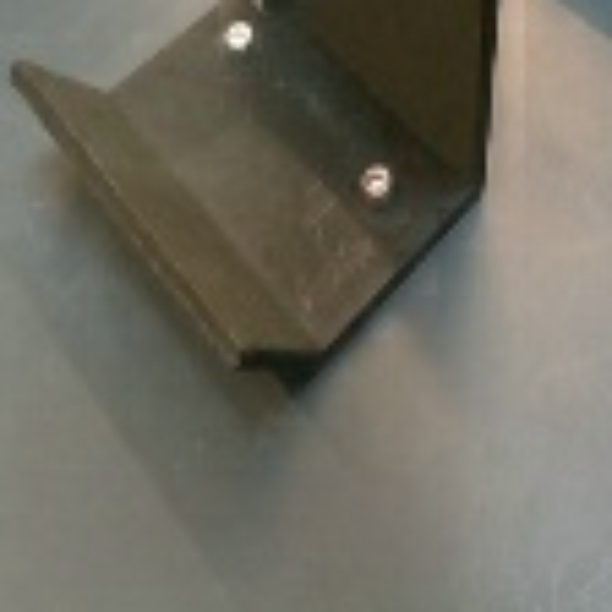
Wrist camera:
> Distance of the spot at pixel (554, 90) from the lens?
around 315 mm
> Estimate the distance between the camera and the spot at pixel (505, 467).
around 253 mm
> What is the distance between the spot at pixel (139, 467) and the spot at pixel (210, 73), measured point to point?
around 118 mm
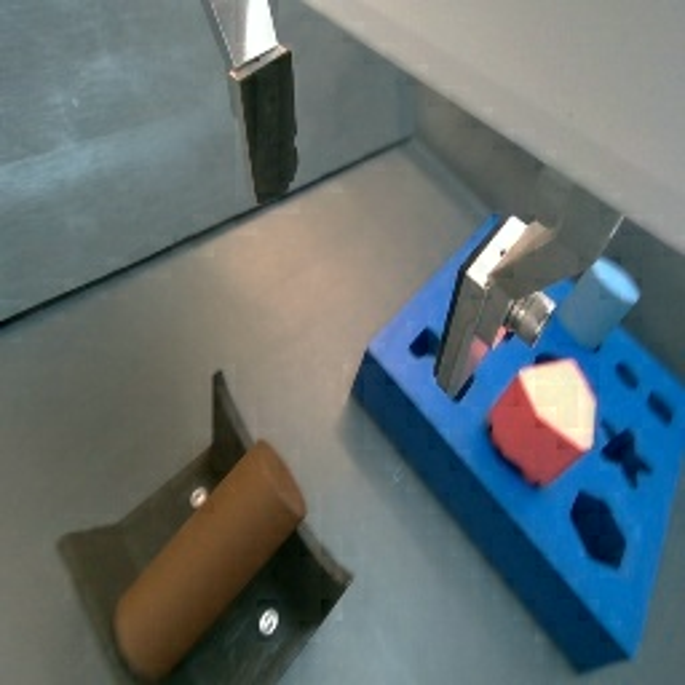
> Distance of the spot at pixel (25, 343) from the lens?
around 312 mm
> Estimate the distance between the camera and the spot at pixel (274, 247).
around 421 mm
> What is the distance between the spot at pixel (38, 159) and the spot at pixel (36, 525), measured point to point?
around 206 mm
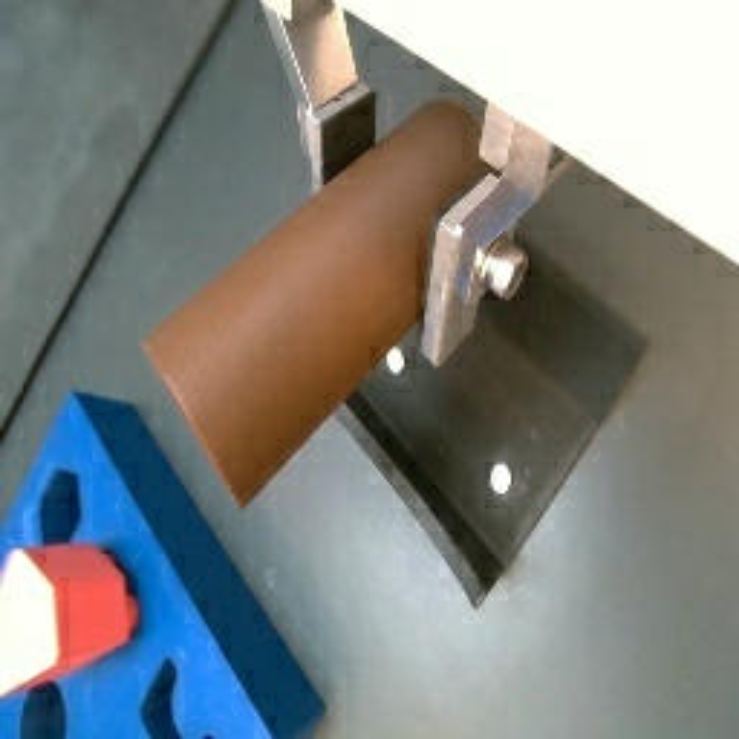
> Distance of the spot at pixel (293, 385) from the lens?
around 119 mm
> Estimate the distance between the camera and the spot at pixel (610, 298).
around 232 mm
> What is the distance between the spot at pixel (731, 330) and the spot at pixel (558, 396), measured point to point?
around 80 mm
